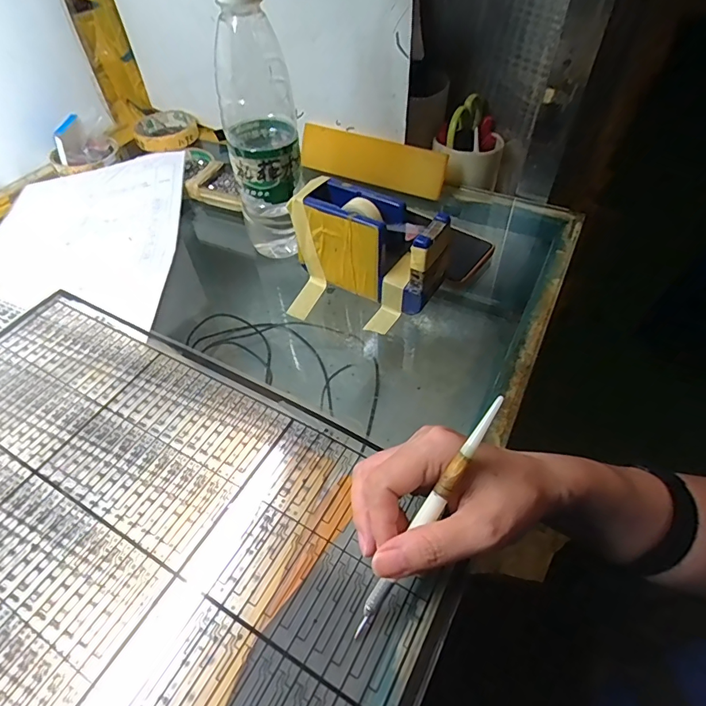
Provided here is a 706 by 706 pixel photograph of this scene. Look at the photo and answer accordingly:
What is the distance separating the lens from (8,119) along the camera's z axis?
1.838 ft

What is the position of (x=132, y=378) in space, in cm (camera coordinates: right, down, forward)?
(-17.9, 2.0, 37.0)

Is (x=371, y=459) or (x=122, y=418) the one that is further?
(x=122, y=418)

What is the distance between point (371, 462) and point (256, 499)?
8.1 centimetres

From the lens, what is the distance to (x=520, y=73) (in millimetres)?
528

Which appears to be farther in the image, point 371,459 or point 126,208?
point 126,208

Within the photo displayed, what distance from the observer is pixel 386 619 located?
25.6 centimetres

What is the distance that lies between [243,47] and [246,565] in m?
0.386

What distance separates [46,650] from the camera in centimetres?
24.9

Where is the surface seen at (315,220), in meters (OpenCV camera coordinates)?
(-0.032, -0.114, 0.391)

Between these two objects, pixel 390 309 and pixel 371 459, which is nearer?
pixel 371 459

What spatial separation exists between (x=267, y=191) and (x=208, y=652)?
34.5cm

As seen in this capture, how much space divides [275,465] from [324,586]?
0.273 ft

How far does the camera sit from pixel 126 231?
0.510m

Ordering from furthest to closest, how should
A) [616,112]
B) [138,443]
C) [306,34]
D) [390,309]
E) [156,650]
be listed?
[616,112], [306,34], [390,309], [138,443], [156,650]

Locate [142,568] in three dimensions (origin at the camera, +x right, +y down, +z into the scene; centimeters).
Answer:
(-12.6, 13.0, 27.3)

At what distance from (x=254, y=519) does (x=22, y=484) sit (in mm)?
168

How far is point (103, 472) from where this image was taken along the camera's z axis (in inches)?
12.47

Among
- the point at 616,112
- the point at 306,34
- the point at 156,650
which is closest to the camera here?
the point at 156,650

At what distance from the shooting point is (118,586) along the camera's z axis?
0.878 feet

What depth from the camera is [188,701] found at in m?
0.232

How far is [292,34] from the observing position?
0.513m

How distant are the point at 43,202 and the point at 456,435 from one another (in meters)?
0.581
